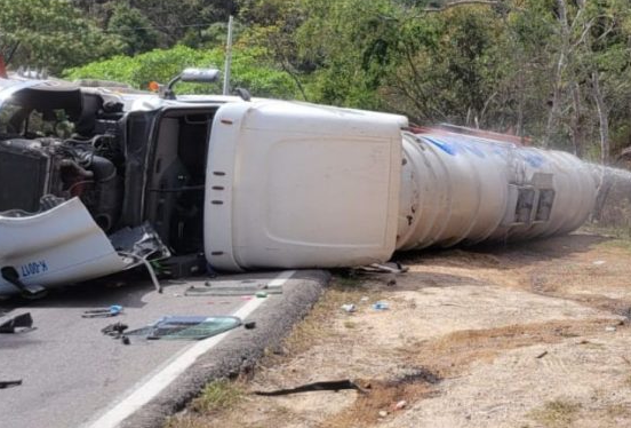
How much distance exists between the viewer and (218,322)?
26.4ft

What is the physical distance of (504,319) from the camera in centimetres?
923

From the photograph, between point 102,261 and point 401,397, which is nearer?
point 401,397

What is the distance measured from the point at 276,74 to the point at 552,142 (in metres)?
11.6

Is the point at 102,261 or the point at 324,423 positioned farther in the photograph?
the point at 102,261

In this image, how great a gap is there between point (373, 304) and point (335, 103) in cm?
2162

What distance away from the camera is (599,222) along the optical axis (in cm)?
2437

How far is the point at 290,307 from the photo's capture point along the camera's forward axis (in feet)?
29.1

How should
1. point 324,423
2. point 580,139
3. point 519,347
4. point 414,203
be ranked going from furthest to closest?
point 580,139 → point 414,203 → point 519,347 → point 324,423

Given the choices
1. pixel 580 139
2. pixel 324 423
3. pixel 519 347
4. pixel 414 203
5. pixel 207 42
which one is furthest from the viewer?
pixel 207 42

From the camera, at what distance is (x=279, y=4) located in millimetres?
39132

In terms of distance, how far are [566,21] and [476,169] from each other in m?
10.8

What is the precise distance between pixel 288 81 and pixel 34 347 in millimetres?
28900

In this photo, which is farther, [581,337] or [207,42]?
[207,42]

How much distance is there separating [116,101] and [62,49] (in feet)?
117

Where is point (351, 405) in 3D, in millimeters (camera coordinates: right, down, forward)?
(205, 1092, 6105)

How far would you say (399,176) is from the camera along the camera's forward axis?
38.5ft

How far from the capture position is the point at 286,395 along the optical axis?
628 centimetres

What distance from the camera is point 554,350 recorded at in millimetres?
7389

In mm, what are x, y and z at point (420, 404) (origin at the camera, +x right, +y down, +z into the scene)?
(593, 1080, 6067)

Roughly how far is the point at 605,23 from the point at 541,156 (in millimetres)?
9321

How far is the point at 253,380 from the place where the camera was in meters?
6.55

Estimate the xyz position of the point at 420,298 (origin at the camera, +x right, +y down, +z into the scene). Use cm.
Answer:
(101, 81, 1033)
